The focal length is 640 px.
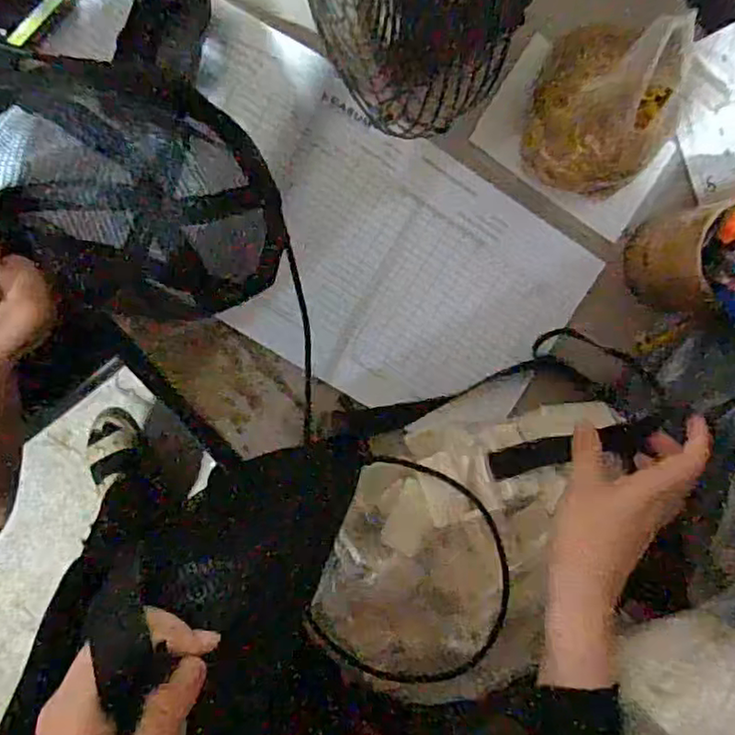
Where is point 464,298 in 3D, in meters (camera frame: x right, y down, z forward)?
(0.082, -0.059, 0.542)

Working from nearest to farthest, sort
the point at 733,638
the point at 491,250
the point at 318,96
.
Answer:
the point at 733,638
the point at 318,96
the point at 491,250

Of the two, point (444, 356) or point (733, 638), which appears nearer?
point (733, 638)

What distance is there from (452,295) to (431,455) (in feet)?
0.445

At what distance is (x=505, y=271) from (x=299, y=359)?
0.621ft

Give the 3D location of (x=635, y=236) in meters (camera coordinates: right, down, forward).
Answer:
(0.226, -0.111, 0.545)

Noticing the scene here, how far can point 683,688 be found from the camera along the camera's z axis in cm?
43.7

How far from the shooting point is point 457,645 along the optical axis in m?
0.494

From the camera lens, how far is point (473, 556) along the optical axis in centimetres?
50.6

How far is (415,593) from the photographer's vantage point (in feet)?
1.650

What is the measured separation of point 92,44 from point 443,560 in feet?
1.580

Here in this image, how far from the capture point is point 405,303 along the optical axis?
534mm

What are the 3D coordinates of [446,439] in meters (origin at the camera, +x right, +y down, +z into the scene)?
(0.066, 0.061, 0.543)

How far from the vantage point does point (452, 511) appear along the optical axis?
20.23 inches

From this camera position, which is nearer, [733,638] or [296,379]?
[733,638]

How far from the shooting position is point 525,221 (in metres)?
0.540

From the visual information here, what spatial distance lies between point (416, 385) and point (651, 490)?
201 mm

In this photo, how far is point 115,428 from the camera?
1197mm

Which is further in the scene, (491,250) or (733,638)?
(491,250)

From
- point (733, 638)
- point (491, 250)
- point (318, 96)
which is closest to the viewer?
point (733, 638)

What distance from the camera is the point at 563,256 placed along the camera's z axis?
1.789 ft

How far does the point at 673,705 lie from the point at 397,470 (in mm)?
249

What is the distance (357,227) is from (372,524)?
0.786 ft
